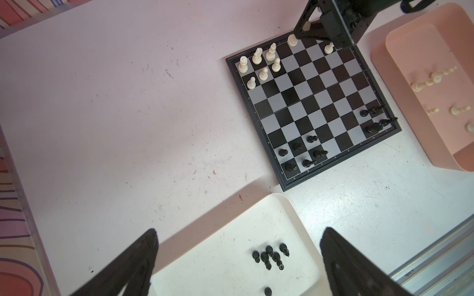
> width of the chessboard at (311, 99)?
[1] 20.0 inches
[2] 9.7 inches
[2]
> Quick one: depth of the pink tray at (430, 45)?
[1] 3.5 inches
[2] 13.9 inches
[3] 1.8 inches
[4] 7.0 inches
[2]
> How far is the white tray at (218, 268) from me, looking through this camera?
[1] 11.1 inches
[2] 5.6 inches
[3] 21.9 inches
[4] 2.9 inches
[1]
